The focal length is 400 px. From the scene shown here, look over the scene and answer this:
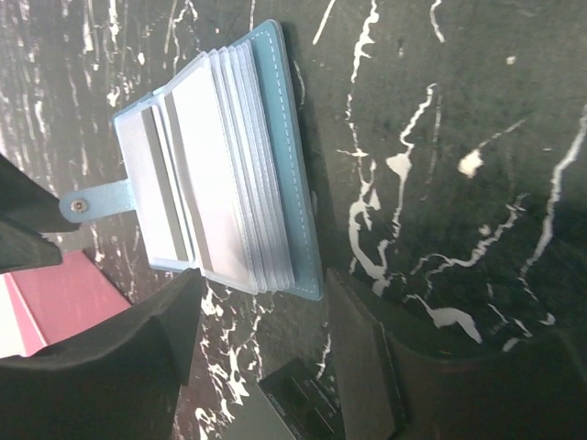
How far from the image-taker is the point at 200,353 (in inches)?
10.30

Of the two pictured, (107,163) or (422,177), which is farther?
(107,163)

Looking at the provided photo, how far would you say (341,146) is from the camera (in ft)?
0.452

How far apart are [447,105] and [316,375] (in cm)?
12.4

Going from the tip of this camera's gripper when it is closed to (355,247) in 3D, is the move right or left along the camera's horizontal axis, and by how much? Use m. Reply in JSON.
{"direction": "right", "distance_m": 0.039}

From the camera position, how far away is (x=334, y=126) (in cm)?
13.8

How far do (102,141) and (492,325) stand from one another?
283 mm

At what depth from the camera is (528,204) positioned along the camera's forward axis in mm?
102

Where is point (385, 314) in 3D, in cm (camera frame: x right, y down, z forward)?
(2.1, 2.2, 9.5)

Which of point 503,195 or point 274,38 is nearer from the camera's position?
point 503,195

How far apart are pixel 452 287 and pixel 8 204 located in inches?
11.23

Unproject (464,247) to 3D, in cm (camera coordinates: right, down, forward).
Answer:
(4.8, 0.8, 11.6)

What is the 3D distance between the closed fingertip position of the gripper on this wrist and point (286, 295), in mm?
37

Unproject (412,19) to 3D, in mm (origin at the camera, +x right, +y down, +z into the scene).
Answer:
(32, -54, 110)

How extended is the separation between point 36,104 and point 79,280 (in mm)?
197

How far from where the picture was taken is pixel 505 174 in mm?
104

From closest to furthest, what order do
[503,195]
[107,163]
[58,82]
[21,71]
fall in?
1. [503,195]
2. [107,163]
3. [58,82]
4. [21,71]

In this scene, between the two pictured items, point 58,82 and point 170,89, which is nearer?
point 170,89

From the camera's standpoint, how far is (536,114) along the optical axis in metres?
0.096

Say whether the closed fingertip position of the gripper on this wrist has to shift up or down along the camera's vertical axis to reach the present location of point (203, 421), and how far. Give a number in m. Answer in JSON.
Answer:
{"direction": "down", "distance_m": 0.130}

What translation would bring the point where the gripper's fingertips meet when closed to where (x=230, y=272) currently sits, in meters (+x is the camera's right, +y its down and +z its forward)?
(-0.010, 0.004, 0.025)

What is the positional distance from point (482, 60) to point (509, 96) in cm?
1.1

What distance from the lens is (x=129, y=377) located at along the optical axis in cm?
6.9

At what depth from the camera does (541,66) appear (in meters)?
0.093

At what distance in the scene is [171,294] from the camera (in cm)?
11.0

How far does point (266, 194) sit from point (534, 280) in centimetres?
9.1

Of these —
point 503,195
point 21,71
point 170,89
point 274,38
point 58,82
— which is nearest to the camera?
point 503,195
